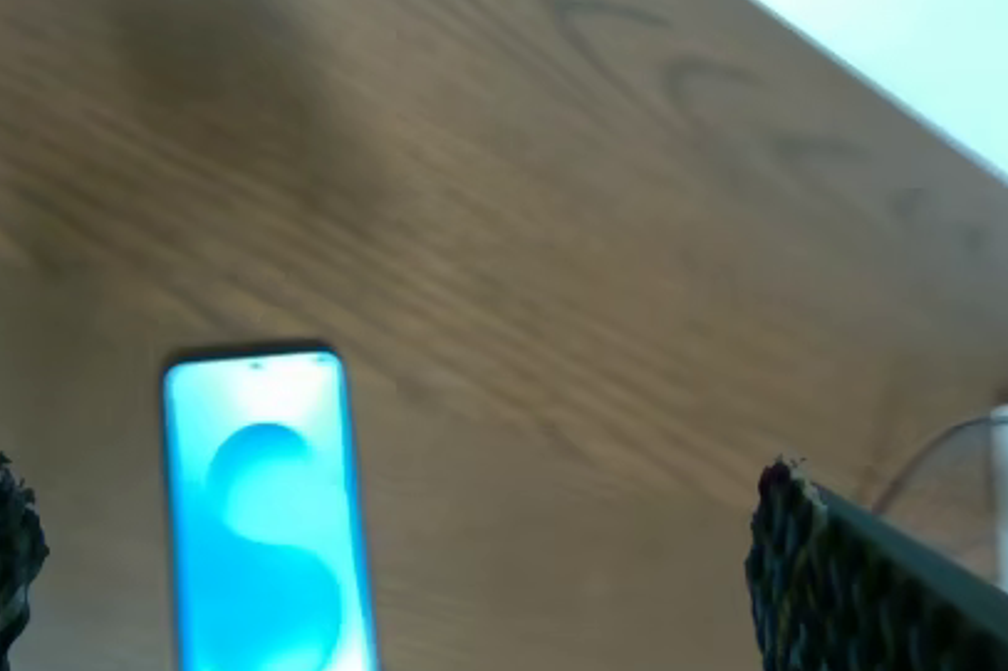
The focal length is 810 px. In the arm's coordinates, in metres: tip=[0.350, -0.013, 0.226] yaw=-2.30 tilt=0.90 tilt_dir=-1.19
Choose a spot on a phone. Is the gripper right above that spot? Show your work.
Phone: pixel (273, 588)
Going straight down, the gripper lands at: (86, 507)
Offset right in the image: about 0.070 m
Offset up in the image: about -0.029 m
Image right, in the arm's axes = (cos(yaw), sin(yaw)) = (cos(-2.30), sin(-2.30)) = (-0.666, -0.746)
Image up, in the arm's axes = (-sin(yaw), cos(yaw)) = (0.746, -0.666)
Move = offset right * image right + offset up * image up = 0.070 * (-0.666, -0.746) + (-0.029) * (0.746, -0.666) = (-0.068, -0.033) m
Goal = tip + move = (0.350, -0.013) + (-0.068, -0.033) = (0.282, -0.046) m
Length of the move = sqrt((-0.068)^2 + (-0.033)^2) = 0.076 m
Lined up (within 0.02 m)? 0.076 >= 0.02, so no
